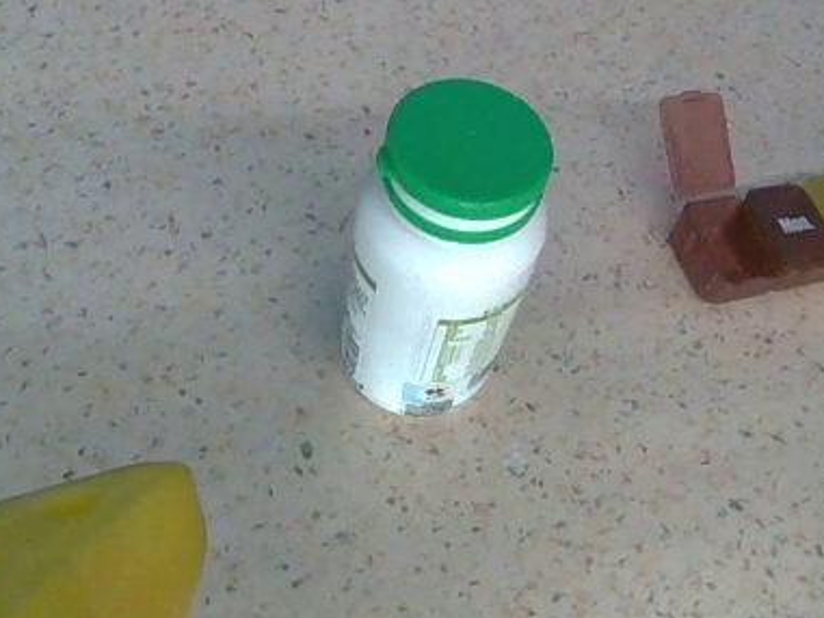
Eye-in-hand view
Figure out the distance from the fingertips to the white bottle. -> 10.4 centimetres
